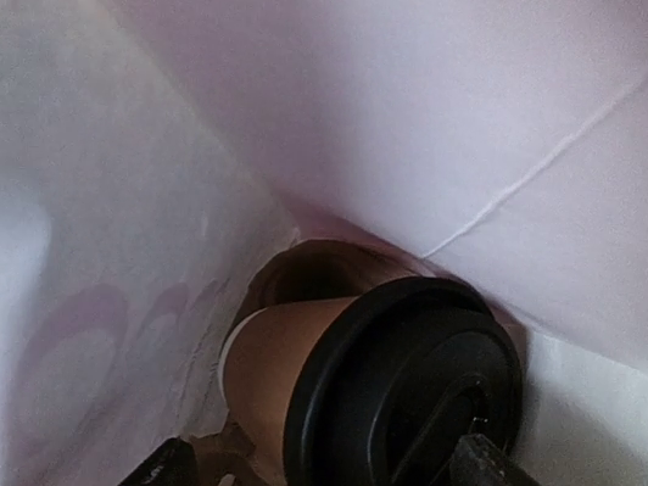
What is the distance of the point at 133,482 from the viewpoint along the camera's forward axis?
0.220ft

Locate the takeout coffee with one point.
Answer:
(269,378)

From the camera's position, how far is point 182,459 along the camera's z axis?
8.1 cm

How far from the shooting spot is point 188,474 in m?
0.083

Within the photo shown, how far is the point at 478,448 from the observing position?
8.0 cm

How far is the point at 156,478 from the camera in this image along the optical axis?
0.071 metres
